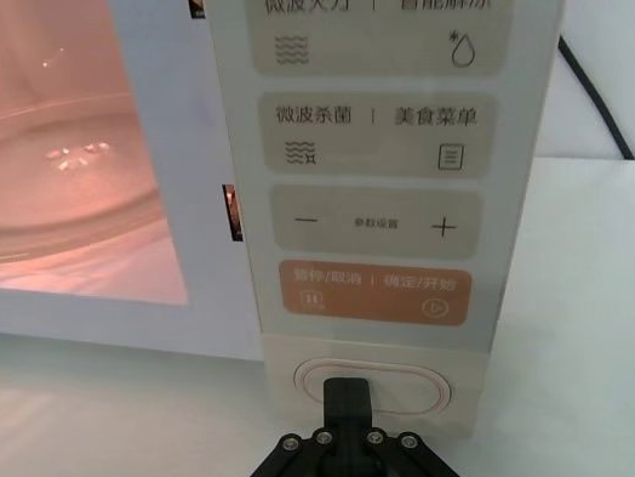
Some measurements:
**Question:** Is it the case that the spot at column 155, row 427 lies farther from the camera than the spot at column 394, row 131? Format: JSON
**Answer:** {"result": true}

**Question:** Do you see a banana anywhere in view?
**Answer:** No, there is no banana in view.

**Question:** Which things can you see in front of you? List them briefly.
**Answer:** microwave, control panel, white surface, black cable, black gripper

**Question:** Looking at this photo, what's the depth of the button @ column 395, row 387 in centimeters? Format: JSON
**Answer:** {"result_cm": 17.4}

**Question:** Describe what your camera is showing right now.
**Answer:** A black gripper is in front of the control panel of a white microwave with Chinese labels, and its lit interior shows on the left.

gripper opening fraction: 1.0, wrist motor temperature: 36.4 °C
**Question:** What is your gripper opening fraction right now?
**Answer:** My gripper opening fraction is 1.0.

